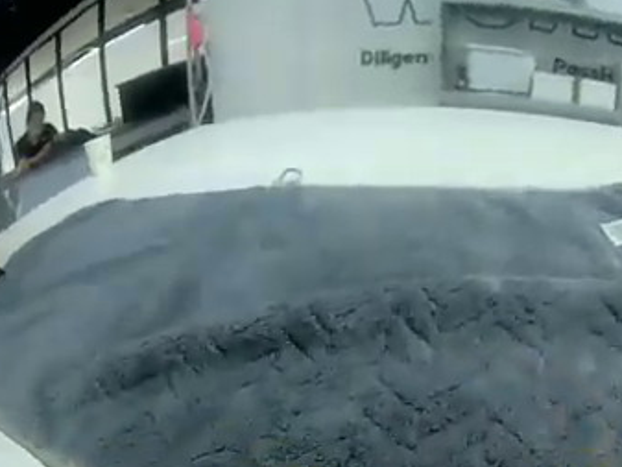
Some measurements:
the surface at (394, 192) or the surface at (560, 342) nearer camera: the surface at (560, 342)
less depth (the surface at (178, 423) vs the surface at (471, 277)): the surface at (178, 423)
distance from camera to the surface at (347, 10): 244.5 cm
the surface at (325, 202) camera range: 34.4 cm
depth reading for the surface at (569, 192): 29.8 cm
